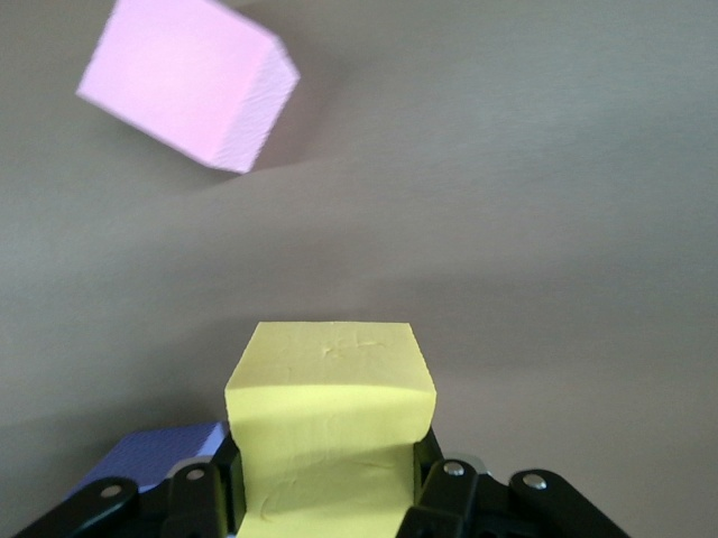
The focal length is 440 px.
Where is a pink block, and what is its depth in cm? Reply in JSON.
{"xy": [191, 72], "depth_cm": 17.6}
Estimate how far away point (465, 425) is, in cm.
27.0
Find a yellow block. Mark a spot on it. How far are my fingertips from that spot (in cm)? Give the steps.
Where the fingertips would meet: at (333, 428), depth: about 16.4 cm
Yellow block: at (332, 400), depth: about 12.5 cm
Forward = object depth - fingertip depth = 12.5 - 16.4 = -3.9 cm
Right of the fingertips: about 0.2 cm
Down from the fingertips: about -2.2 cm
Straight-line distance = sqrt(forward^2 + right^2 + down^2) = sqrt((-3.9)^2 + 0.2^2 + (-2.2)^2) = 4.5 cm
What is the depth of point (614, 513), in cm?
28.1
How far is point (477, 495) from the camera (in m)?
0.109
